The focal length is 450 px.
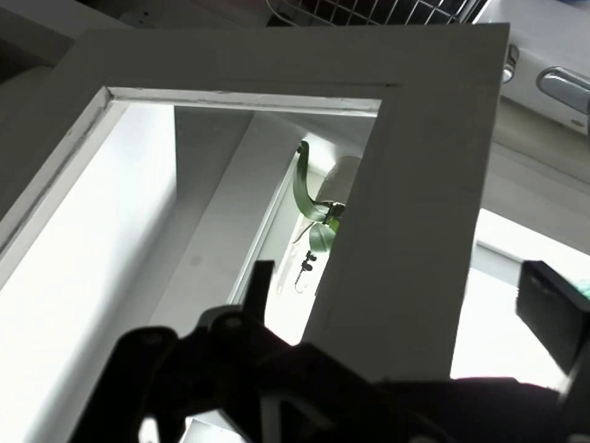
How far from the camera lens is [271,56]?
0.933ft

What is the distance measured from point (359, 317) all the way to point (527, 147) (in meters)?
0.817

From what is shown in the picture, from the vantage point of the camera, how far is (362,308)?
0.185 meters

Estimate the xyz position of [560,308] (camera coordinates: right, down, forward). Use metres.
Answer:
(0.078, 0.026, 0.129)

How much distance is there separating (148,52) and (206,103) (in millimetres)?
71

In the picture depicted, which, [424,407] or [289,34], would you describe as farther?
[289,34]

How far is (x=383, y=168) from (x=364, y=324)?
0.262 ft

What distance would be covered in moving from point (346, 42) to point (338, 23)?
1.973 ft

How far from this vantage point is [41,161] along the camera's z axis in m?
0.287

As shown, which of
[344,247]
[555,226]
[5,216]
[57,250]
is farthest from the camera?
[555,226]

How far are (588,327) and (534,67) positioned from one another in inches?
34.30

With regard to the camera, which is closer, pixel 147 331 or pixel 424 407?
pixel 424 407

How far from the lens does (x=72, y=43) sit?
1.272 ft

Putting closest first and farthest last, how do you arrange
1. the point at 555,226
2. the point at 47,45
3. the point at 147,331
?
the point at 147,331
the point at 47,45
the point at 555,226

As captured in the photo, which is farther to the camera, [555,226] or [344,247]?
[555,226]

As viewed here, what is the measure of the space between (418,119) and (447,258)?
8.0cm

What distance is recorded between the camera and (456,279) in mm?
181

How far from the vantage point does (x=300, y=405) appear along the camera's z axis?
0.275ft

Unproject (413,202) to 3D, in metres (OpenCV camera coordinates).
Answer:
(0.055, -0.009, 0.206)

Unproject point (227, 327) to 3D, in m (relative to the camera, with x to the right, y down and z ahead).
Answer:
(-0.017, 0.026, 0.113)

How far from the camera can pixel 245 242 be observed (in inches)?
26.91

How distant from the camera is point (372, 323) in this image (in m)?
0.181

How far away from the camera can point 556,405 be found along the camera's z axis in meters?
0.081
